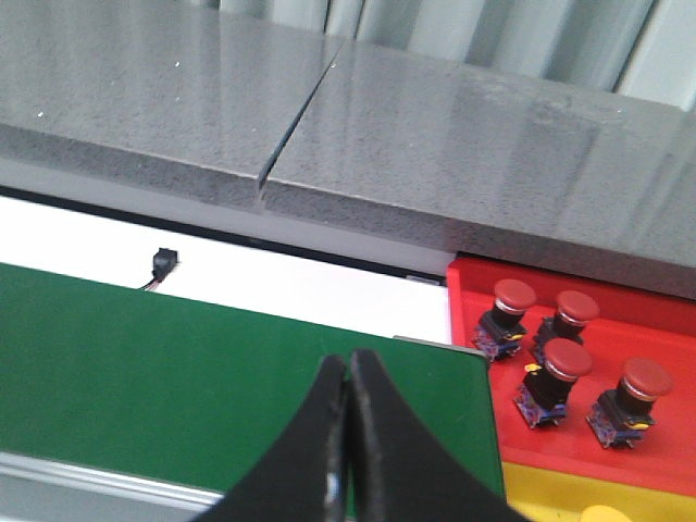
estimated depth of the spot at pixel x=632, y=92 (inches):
41.9
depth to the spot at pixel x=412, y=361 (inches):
16.0
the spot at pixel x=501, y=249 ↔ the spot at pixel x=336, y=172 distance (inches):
7.6
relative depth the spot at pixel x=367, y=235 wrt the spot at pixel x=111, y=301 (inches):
7.0
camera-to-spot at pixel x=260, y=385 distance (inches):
14.4
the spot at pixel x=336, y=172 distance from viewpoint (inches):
22.9
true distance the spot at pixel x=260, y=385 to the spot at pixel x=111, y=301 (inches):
5.4
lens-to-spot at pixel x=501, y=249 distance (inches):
21.9
